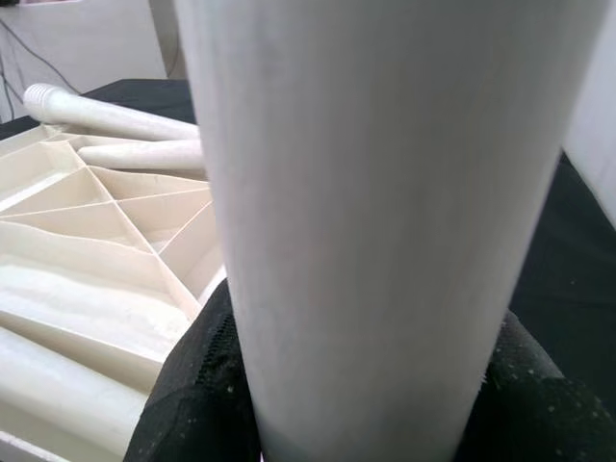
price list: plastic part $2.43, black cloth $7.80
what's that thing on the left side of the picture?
it's an off-white plastic piece with raised ribs and long rounded poles lying on it.
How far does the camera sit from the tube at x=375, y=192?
4.6 centimetres
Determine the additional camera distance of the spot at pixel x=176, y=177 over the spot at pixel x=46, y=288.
8.5 centimetres
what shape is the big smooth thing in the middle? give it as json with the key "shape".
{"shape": "cylinder"}
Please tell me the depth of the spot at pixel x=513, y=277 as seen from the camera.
6.0 centimetres
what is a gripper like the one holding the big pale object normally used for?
it's used for grabbing and holding things.
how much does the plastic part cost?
the plastic part costs $2.43.
